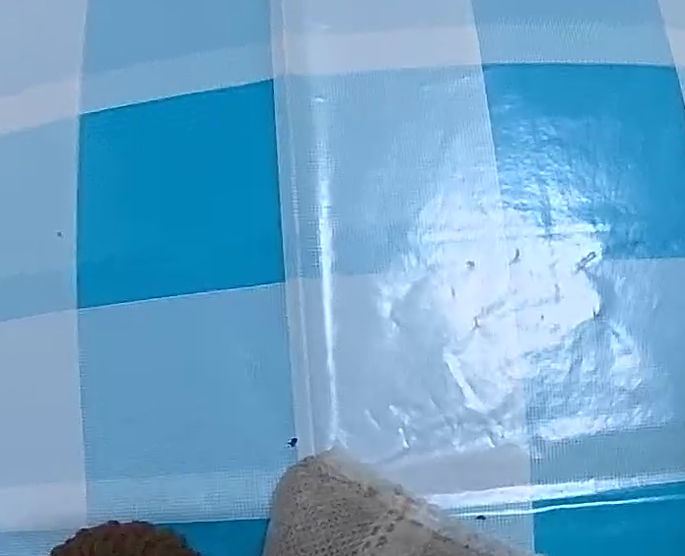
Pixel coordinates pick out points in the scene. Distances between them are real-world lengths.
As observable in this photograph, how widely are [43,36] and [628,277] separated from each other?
18.0 centimetres

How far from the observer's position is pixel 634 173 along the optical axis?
7.15 inches

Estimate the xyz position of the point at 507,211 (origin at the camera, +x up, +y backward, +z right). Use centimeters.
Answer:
(1.8, -18.1, 4.1)

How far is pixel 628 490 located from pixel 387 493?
0.061 metres

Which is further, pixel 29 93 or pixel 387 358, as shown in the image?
pixel 29 93

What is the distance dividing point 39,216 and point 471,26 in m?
0.128

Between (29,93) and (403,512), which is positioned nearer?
(403,512)

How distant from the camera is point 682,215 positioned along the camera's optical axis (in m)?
0.178

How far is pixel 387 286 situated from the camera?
17.9cm

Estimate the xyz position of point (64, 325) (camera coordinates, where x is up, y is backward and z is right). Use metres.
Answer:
(-0.010, -0.183, -0.073)

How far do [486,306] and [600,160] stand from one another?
51 millimetres

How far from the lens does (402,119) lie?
188 mm

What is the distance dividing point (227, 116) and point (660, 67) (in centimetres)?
11.9

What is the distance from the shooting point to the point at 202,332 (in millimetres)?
180

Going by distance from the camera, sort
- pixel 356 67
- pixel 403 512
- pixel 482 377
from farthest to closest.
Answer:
pixel 356 67, pixel 482 377, pixel 403 512

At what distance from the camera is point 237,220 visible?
0.608 feet

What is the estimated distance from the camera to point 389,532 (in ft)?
0.479

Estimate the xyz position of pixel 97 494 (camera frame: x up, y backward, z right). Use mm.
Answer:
(-53, -172, -63)

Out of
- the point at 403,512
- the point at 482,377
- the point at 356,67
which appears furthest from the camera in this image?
the point at 356,67

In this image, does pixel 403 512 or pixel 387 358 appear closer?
pixel 403 512

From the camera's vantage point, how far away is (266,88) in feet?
0.634

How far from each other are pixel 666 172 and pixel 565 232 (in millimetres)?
35

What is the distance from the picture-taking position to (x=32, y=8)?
207mm
